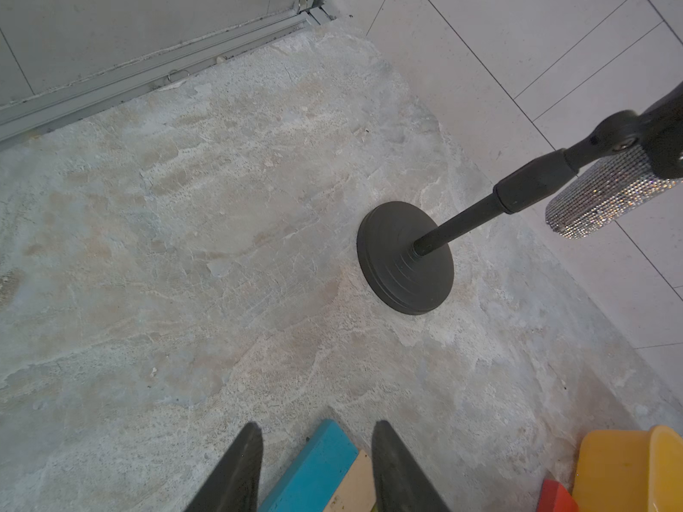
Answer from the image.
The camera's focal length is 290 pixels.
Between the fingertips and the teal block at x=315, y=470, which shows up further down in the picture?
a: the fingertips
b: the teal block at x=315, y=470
b: the teal block at x=315, y=470
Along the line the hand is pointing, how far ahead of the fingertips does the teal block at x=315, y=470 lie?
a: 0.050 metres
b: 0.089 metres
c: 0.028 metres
a: 0.050 metres
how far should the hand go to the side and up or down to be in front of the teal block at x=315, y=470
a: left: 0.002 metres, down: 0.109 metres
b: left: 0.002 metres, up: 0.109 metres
a: left: 0.002 metres, down: 0.109 metres
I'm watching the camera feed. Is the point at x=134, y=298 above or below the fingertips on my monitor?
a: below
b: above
b: above
